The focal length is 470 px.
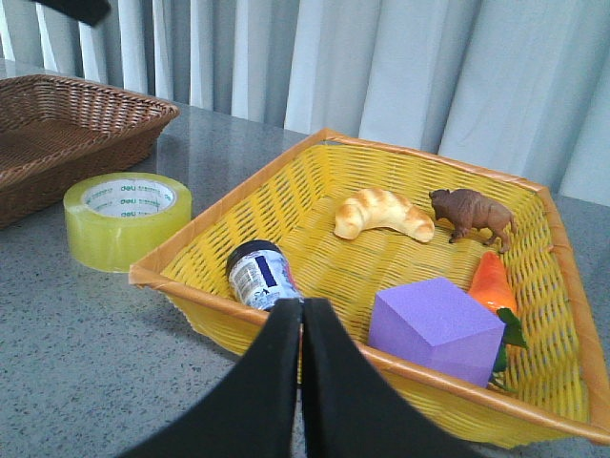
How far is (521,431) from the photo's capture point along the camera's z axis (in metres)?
0.241

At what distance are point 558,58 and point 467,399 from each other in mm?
463

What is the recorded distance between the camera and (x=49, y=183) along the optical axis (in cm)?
42.9

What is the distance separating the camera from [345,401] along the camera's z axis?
0.233ft

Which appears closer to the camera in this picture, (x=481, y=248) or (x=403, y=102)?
(x=481, y=248)

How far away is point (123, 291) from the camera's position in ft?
1.186

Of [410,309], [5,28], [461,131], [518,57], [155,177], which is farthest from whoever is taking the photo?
[5,28]

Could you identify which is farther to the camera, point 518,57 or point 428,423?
point 518,57

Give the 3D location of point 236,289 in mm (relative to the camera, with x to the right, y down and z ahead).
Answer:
(-49, 48, 316)

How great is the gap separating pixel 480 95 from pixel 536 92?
6.1cm

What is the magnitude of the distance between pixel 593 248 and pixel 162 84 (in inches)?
25.19

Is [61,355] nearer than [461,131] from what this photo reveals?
Yes

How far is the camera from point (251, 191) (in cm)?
37.9

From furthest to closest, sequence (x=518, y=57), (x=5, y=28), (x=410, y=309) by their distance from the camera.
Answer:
1. (x=5, y=28)
2. (x=518, y=57)
3. (x=410, y=309)

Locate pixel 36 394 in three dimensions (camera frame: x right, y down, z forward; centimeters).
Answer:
(-16.0, 10.3, 27.7)

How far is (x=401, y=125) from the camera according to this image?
630 millimetres

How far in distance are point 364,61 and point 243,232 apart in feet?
1.223

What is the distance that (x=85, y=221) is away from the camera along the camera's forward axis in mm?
362

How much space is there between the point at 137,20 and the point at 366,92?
0.374 metres

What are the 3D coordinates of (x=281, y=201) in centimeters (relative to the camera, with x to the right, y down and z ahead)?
(-2.4, -1.6, 42.2)

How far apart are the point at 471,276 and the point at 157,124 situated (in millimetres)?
364

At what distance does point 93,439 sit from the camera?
25.8cm

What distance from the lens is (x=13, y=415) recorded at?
265 millimetres
